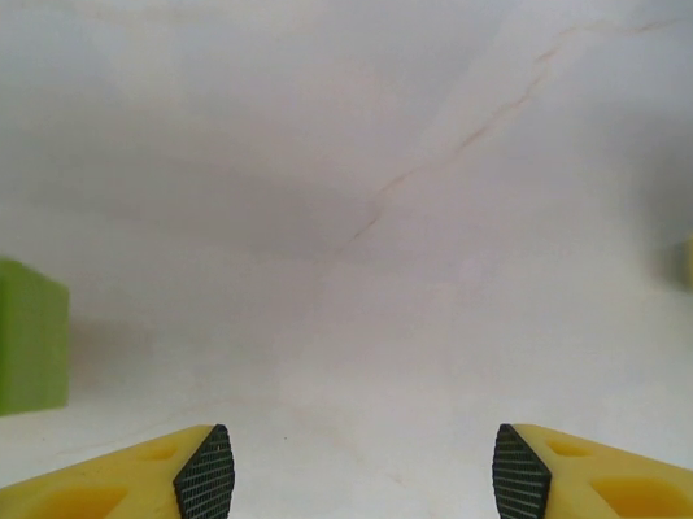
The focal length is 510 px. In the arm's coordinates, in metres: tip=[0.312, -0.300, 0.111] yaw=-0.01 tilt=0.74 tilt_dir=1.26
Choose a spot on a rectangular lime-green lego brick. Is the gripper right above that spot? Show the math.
Rectangular lime-green lego brick: pixel (12, 331)
Going straight down, the gripper lands at: (294, 423)
Offset right in the image ≈ -0.068 m
Offset up in the image ≈ 0.023 m
Image right, in the arm's axes = (cos(yaw), sin(yaw)) = (cos(-0.01), sin(-0.01)) = (1.000, -0.010)
Image up, in the arm's axes = (-sin(yaw), cos(yaw)) = (0.010, 1.000)
Move = offset right × image right + offset up × image up = -0.068 × (1.000, -0.010) + 0.023 × (0.010, 1.000) = (-0.068, 0.024) m
Target = tip + move = (0.312, -0.300) + (-0.068, 0.024) = (0.244, -0.276) m
Length of the move = √((-0.068)² + 0.024²) = 0.072 m
Lined up (within 0.02 m)? 0.072 ≥ 0.02, so no
